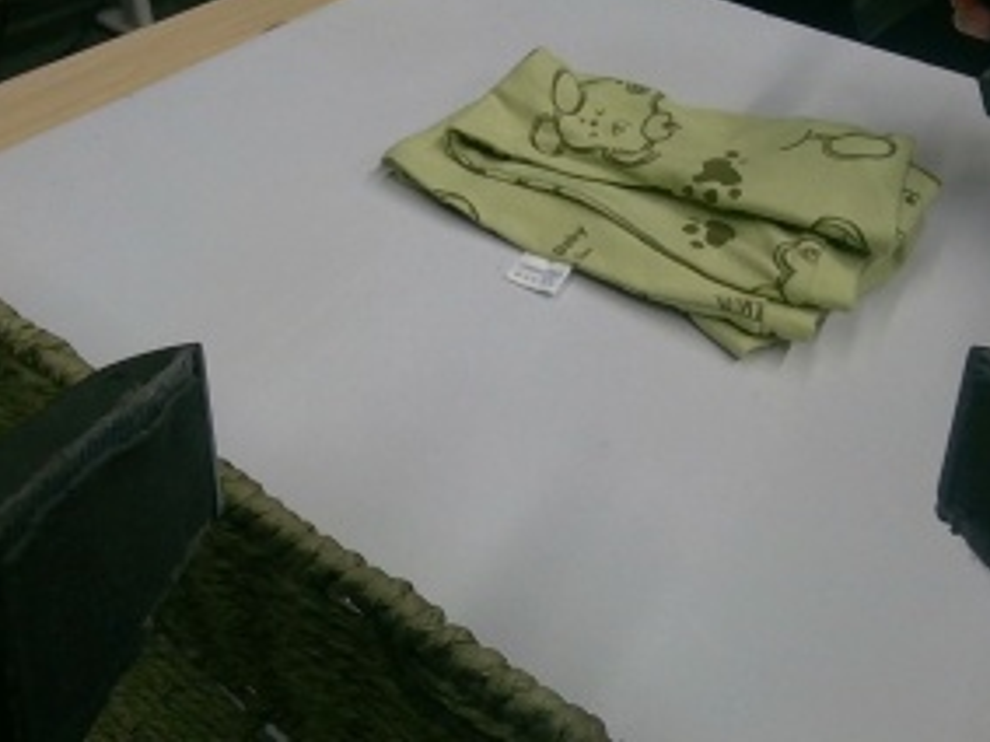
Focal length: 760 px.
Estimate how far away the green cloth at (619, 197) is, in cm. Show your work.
True span ≈ 25.6 cm
Opposite edges: (396, 144), (896, 264)
Span in pixels = √((896 − 396)² + (264 − 144)²) = 514 px
Depth = focal length × true span ÷ span in pixels = 760 × 25.6 ÷ 514 = 37.9 cm
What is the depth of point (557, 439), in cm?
29.2
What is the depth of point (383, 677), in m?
0.133
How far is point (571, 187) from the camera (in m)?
0.372
